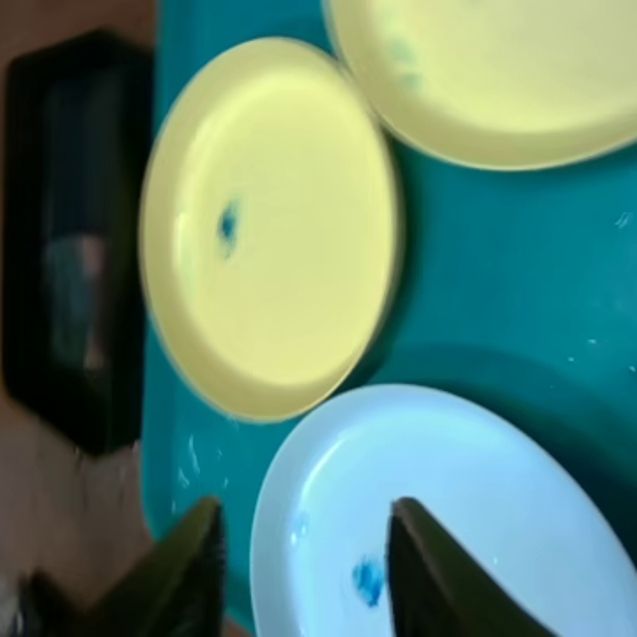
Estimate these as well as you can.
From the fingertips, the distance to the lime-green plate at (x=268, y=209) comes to 22 cm.
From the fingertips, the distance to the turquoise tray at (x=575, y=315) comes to 15 cm.
